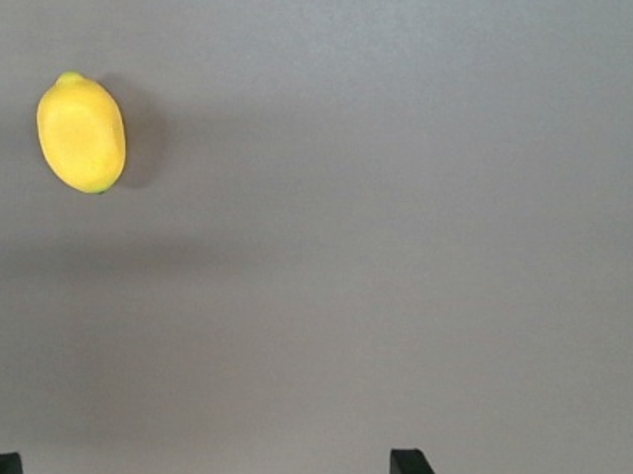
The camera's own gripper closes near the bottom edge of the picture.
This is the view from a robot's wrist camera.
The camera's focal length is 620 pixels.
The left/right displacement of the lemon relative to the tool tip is 108 millimeters left.
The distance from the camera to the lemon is 451 millimeters.
